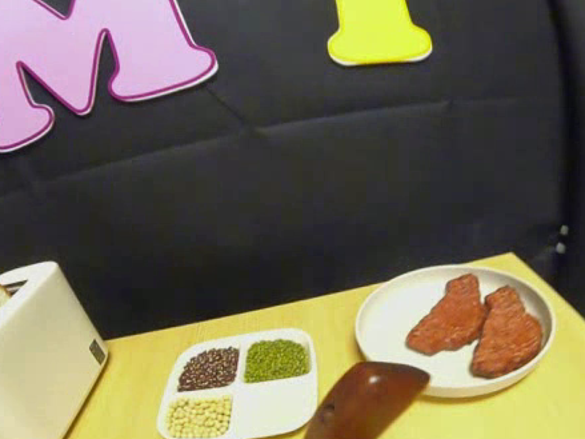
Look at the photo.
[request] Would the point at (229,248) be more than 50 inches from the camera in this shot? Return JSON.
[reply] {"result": false}
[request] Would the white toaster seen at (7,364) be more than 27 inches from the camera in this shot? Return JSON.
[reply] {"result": false}
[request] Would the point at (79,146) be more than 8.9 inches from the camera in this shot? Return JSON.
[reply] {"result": true}
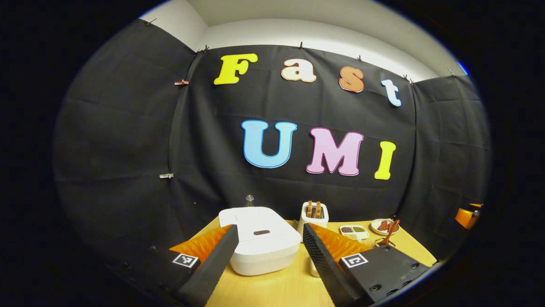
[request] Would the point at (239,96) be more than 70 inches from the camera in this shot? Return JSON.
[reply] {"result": false}
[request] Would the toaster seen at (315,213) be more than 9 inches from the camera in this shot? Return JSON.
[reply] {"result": true}
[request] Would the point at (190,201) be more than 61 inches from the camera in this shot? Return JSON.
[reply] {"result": false}
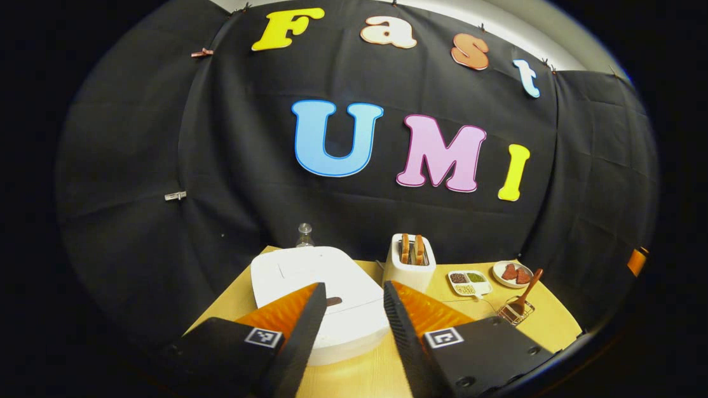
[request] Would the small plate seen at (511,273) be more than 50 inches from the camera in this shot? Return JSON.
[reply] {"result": false}
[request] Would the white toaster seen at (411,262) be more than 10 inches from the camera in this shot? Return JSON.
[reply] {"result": true}
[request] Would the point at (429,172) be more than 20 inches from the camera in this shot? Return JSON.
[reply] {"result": true}
